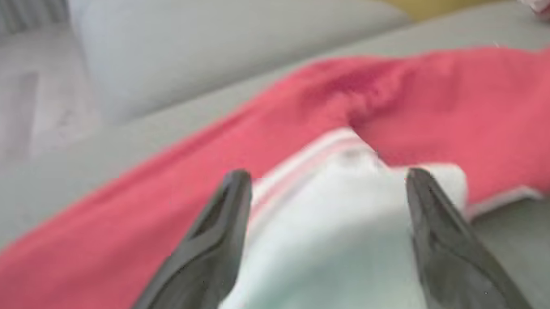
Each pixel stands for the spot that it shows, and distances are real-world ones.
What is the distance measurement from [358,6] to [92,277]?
2.185 feet

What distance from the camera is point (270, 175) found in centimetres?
16.8

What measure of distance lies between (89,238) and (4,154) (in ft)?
4.405

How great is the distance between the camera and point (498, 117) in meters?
0.212

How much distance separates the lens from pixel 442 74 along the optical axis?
23.8cm

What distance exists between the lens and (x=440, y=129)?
0.222 m

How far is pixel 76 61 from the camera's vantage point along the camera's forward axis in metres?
2.041

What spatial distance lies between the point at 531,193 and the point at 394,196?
0.075m

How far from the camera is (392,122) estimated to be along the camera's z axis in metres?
0.230

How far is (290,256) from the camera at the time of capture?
14.3 centimetres

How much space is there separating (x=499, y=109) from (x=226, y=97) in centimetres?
23.9

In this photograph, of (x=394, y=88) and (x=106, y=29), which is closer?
(x=394, y=88)

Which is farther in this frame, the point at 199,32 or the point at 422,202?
the point at 199,32

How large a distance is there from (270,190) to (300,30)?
521 millimetres

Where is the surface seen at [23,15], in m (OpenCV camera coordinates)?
(-1.842, -1.025, 3.088)

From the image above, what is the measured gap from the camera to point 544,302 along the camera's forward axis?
0.147 metres

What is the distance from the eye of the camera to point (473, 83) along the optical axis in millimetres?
233

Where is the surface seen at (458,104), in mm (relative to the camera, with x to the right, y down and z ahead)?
(112, -31, 231)

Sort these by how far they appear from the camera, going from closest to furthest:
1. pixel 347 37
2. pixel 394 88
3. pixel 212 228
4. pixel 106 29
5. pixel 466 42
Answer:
1. pixel 212 228
2. pixel 394 88
3. pixel 466 42
4. pixel 347 37
5. pixel 106 29

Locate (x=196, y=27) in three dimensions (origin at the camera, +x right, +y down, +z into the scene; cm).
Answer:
(-13.4, -21.9, 70.0)

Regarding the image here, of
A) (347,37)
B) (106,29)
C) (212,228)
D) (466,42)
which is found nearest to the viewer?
(212,228)

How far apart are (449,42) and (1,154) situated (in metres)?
1.362

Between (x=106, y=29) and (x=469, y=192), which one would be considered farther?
(x=106, y=29)
